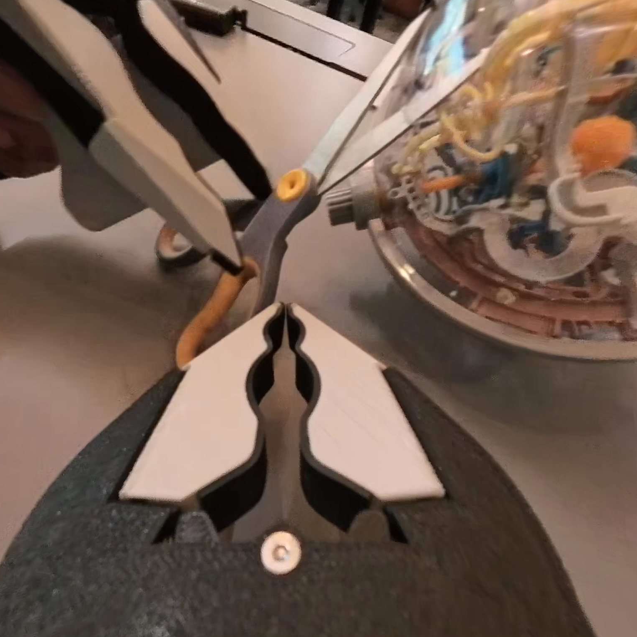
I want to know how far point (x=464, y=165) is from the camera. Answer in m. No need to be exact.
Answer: 0.14 metres
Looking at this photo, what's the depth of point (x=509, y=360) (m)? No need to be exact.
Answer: 0.24 metres
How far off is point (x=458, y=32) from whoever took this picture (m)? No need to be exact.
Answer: 0.14 metres
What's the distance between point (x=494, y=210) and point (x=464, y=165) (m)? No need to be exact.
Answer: 0.02 metres
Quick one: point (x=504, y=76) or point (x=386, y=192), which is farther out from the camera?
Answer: point (x=386, y=192)
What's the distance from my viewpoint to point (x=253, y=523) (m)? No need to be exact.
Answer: 0.14 metres
